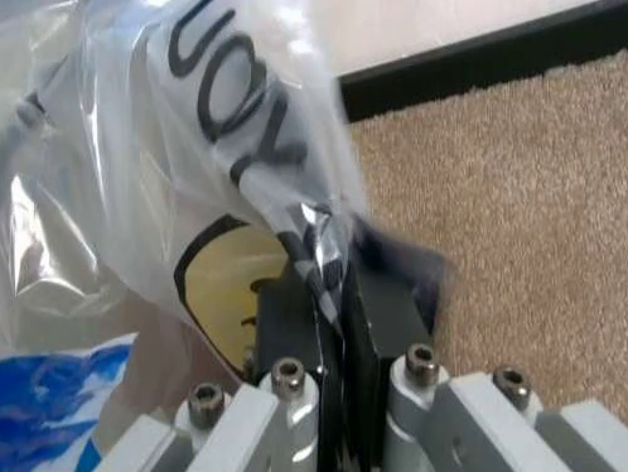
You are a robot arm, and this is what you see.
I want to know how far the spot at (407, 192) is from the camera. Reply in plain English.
Maybe 457 mm.
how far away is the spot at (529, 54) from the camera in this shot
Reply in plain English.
The depth is 436 mm.
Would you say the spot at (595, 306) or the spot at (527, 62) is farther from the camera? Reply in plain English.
The spot at (527, 62).
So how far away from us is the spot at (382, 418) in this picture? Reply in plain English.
97 mm.
